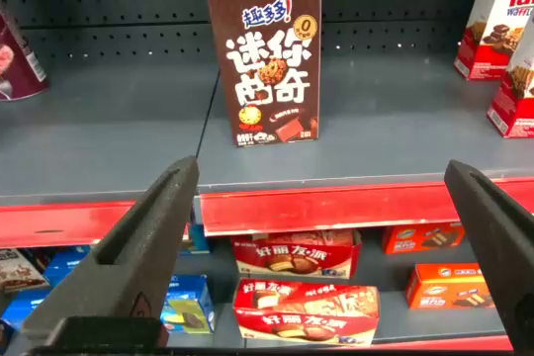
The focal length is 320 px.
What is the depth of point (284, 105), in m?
0.306
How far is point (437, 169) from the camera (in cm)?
30.9
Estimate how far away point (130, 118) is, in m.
0.383
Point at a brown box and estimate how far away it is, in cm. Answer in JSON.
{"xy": [266, 30], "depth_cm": 25.9}
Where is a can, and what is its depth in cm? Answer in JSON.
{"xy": [16, 73], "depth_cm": 40.2}
